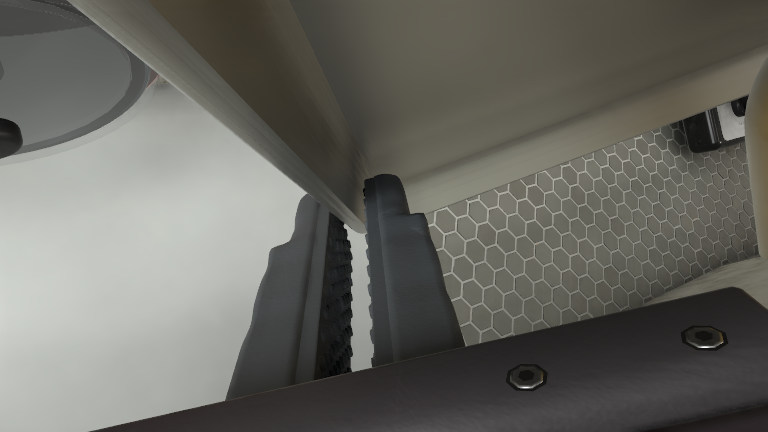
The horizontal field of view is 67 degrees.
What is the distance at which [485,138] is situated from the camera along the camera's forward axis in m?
0.200

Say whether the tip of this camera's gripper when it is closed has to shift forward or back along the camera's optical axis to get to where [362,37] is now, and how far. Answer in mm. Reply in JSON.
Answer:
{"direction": "back", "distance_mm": 92}

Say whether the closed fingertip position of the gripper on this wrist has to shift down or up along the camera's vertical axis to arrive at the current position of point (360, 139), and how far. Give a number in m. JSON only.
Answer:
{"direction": "up", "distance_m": 0.020}

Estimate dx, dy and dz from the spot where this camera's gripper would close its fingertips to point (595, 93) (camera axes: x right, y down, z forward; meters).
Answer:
(0.079, -0.041, 0.008)

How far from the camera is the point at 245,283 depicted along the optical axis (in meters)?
0.640

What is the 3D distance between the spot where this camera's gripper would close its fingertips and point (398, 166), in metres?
0.023

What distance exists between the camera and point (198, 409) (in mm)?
76

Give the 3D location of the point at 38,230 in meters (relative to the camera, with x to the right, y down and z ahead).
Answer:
(-0.337, 0.014, 0.563)

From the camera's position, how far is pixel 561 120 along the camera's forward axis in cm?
21.7

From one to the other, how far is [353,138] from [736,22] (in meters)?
0.119

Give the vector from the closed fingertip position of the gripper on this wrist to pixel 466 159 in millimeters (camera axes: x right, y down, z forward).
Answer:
(40, -22, 35)

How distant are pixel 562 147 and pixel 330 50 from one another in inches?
5.96

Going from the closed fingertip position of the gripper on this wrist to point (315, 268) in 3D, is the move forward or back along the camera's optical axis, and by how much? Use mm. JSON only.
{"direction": "back", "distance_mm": 54}

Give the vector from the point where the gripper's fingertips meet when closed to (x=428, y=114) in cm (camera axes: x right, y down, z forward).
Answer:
(2.0, -2.6, -3.8)

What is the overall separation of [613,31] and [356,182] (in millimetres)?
81

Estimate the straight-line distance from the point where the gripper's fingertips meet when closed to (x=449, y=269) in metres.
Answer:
0.591

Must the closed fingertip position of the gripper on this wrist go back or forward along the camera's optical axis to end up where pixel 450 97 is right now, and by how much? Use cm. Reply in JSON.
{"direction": "back", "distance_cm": 4.5}

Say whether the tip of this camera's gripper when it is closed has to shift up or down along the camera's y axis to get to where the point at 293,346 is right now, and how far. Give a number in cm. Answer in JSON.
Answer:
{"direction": "down", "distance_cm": 2.3}

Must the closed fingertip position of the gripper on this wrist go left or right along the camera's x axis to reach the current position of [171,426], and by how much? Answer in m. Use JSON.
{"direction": "left", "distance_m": 0.019}

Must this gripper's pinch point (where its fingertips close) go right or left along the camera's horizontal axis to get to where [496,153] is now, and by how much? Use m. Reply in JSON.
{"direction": "right", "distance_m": 0.052}
